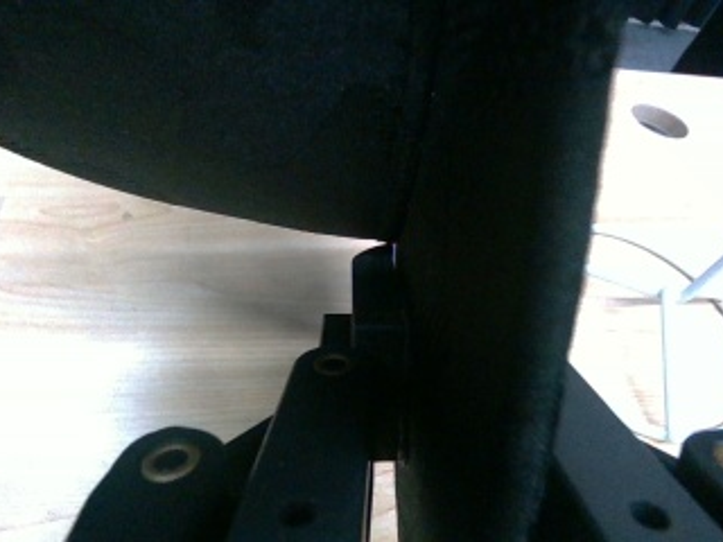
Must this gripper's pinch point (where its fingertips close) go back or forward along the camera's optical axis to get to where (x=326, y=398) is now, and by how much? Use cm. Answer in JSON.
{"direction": "back", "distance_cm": 4.2}

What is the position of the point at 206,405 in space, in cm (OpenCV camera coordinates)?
(-6.2, 5.4, 19.5)

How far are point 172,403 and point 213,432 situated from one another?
0.068ft

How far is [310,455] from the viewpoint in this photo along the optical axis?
2.31 inches

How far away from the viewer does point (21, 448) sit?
174mm

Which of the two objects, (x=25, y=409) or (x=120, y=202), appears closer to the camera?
(x=25, y=409)

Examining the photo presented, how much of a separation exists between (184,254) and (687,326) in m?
0.273

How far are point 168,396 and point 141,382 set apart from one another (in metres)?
0.013

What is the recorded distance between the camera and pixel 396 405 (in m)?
0.086

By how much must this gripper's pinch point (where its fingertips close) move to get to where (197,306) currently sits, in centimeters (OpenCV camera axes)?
(-8.4, 1.4, 11.2)

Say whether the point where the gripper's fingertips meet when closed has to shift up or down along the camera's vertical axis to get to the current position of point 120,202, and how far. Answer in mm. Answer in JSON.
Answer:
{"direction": "up", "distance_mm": 38}

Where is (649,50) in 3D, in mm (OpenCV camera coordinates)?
(1157, -886, 1960)

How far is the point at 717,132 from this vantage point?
0.425m

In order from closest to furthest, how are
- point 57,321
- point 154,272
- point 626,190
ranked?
point 57,321 < point 154,272 < point 626,190

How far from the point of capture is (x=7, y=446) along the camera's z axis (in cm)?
17.3

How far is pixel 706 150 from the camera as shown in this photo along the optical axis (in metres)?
0.402

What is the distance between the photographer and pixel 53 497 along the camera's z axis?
165 mm

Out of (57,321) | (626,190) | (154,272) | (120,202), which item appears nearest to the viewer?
(57,321)

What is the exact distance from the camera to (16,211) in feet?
0.787

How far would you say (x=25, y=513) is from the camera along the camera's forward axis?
0.529ft

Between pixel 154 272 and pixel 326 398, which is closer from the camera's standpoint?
pixel 326 398

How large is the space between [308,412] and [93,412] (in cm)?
15.7

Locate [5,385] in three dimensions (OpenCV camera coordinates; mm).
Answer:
(-137, 44, 187)

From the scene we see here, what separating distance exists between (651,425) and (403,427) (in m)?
0.191

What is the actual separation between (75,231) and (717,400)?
0.327 m

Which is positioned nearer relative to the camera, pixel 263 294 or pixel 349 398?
pixel 349 398

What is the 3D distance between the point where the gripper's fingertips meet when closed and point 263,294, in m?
0.136
